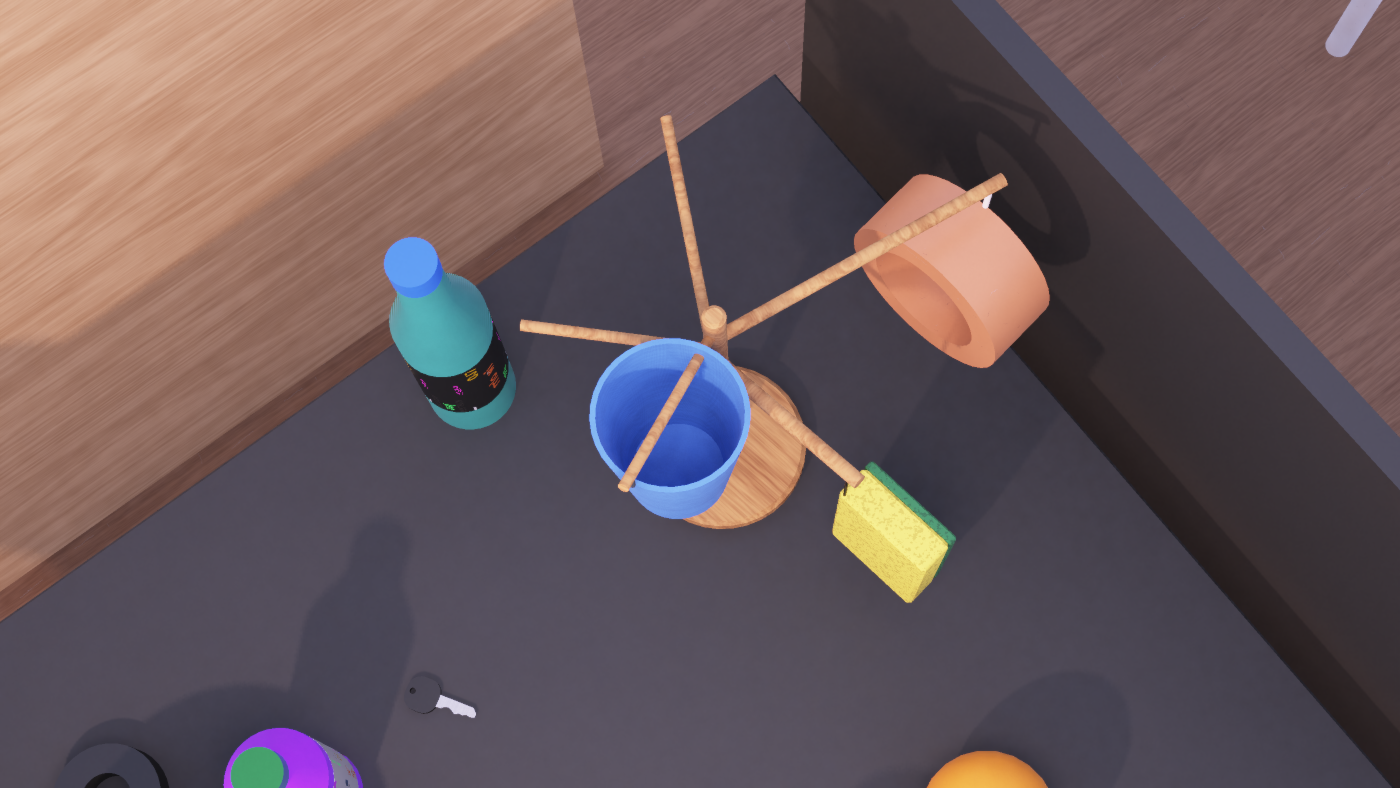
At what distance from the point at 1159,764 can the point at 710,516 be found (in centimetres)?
32.5

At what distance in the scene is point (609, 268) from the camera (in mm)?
1268

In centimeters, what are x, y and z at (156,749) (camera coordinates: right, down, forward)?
(-34.9, 22.8, 117.8)

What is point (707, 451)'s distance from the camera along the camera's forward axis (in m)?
1.07

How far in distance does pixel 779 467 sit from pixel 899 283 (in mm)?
157

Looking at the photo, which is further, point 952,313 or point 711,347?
point 952,313

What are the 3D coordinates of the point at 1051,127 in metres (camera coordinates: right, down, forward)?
(0.202, -0.153, 1.056)

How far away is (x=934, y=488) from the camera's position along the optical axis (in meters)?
1.21

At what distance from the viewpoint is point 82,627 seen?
1203 mm

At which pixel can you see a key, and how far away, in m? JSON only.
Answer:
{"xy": [432, 698], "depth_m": 1.179}

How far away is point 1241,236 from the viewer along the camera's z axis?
2.03m

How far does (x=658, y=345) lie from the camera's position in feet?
3.21

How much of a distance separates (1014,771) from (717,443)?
26.5cm

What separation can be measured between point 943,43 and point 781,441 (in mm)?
280

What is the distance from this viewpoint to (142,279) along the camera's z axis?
1.63 m

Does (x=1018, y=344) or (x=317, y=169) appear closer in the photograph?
(x=1018, y=344)

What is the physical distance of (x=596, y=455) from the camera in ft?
4.03

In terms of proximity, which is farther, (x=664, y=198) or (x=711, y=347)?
(x=664, y=198)
